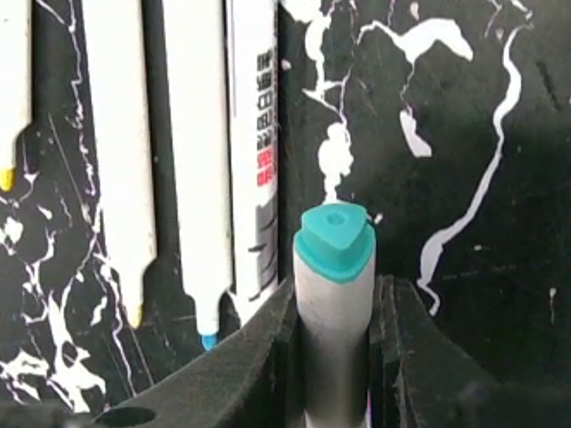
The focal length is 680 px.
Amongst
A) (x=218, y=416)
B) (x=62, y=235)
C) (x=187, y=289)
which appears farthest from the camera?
(x=62, y=235)

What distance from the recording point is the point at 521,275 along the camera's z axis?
0.142m

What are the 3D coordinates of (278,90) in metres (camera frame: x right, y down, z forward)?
(-0.001, -0.028, 0.157)

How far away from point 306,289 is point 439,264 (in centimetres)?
4.8

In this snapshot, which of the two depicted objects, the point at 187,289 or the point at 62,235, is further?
the point at 62,235

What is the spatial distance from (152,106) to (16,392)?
0.395 ft

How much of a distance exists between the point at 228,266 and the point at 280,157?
0.104 ft

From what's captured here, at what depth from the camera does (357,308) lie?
4.54 inches

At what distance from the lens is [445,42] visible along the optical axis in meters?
0.135

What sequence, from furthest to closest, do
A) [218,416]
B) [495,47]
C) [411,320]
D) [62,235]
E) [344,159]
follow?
1. [62,235]
2. [344,159]
3. [495,47]
4. [411,320]
5. [218,416]

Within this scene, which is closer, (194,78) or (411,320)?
(411,320)

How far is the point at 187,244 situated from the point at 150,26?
0.053 meters

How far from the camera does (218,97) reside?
159 millimetres

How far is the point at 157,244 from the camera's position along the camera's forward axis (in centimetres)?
18.8

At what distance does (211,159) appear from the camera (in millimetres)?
163

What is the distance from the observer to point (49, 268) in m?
0.211

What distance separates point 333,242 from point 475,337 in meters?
0.061

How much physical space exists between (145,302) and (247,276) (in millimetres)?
44

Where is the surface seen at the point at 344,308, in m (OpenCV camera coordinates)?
(0.010, 0.016, 0.114)

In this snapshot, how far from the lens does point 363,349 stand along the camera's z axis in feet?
0.402

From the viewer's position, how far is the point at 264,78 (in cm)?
14.9

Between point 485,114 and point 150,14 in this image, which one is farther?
point 150,14

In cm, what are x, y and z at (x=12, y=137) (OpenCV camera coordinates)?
(-7.3, -2.1, 19.3)
